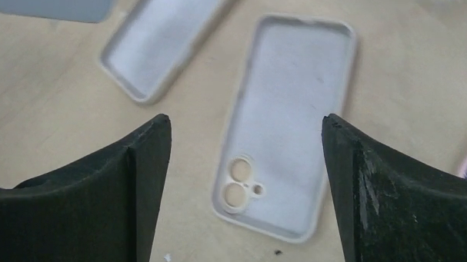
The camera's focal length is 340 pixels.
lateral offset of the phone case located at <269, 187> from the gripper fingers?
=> 0.015 m right.
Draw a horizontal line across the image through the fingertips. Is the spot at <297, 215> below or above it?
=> Below.
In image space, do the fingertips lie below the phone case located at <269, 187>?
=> No.
